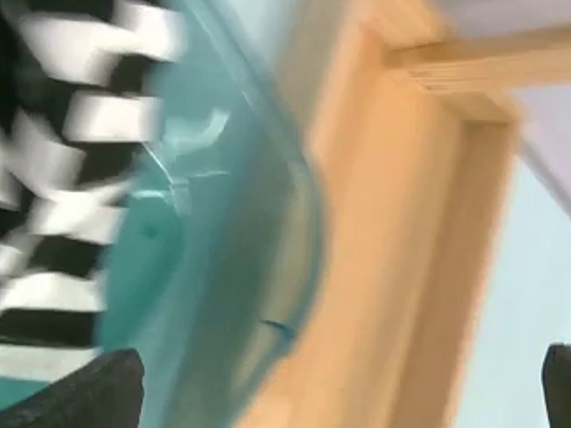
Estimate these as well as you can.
Depth check: which is nearer the camera, the point at (473, 80) or the point at (145, 161)?
The point at (145, 161).
From where the camera is, is the point at (92, 60) the more distant one compared to the point at (256, 50)? Answer yes or no.
No.
What's the as-the-crow-flies distance from the point at (504, 184) to the point at (145, 161)?
About 32.4 cm.
From where this photo was taken, how far away is the point at (76, 99)?
About 24.1 cm.
I want to know how far the point at (92, 351) is from the camera.
About 36.4 cm.
distance from camera to the point at (504, 184)?
About 58.1 cm.
Say how far the point at (256, 50) is from the point at (76, 99).
About 23.2 cm.
